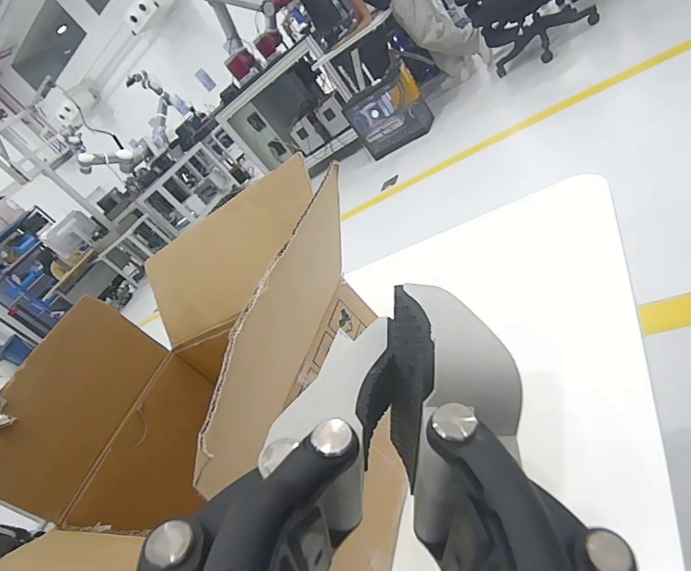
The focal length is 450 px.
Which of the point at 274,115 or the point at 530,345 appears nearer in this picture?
the point at 530,345

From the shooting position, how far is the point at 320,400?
0.10 m

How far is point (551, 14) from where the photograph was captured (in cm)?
265.4

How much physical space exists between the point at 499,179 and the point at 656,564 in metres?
1.96

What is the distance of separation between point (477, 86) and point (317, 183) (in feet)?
4.96

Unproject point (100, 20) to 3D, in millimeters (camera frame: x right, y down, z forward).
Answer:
(-2960, -3172, 5764)

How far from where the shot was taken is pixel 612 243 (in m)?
0.43

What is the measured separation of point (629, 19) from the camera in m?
2.31

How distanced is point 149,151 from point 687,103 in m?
4.47

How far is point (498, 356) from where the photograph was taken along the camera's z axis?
97 mm

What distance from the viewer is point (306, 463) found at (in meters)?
0.08

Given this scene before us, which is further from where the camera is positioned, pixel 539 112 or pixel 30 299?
pixel 30 299

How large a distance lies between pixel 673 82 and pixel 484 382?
220.5 cm

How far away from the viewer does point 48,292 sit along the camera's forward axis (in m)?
4.29

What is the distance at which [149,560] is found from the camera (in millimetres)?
66

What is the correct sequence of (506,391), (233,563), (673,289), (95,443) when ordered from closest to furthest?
1. (233,563)
2. (506,391)
3. (95,443)
4. (673,289)

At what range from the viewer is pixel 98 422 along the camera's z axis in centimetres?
50.5

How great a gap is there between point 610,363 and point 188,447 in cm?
49.5

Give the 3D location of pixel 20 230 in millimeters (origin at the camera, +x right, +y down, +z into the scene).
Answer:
(-2779, -458, 4068)

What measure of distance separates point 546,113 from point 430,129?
982 millimetres

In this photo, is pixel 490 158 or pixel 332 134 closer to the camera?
pixel 490 158

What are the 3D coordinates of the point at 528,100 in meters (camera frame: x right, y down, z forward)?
(0.989, -1.019, 2.409)

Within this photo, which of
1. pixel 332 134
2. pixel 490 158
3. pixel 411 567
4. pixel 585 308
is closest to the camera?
pixel 411 567
